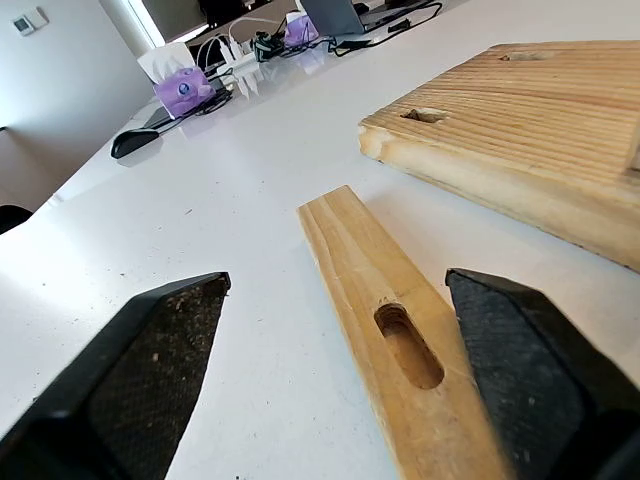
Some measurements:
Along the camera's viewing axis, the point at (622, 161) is 4 in out.
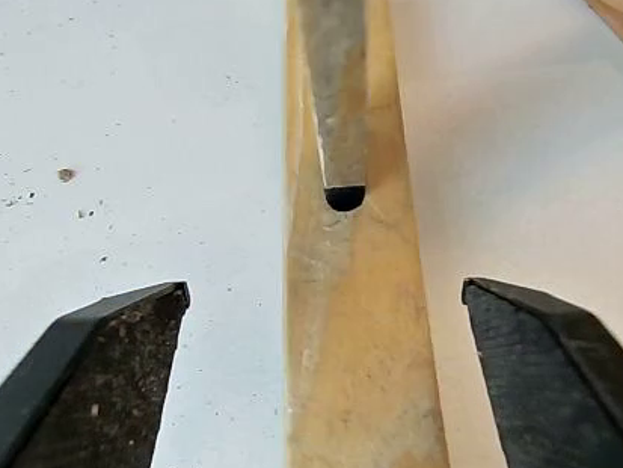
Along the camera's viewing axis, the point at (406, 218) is 5 in out.
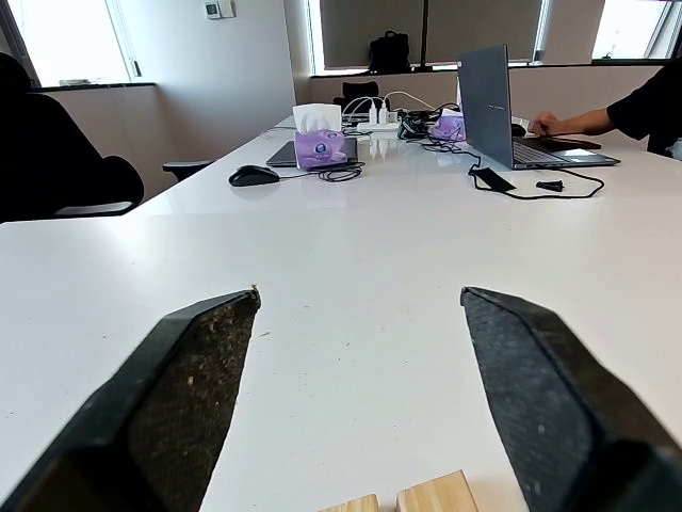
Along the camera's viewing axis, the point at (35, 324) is 13 in out.
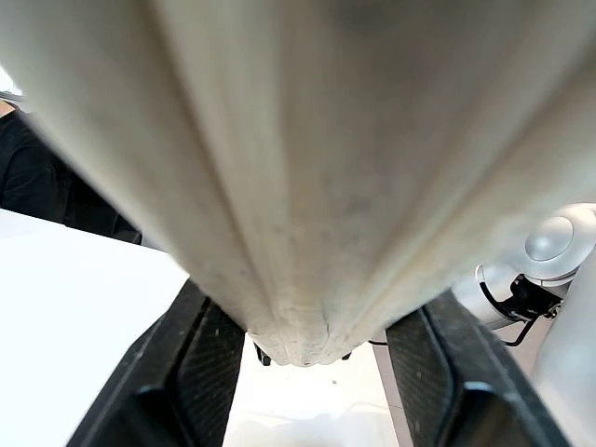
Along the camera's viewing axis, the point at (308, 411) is 15 in out.
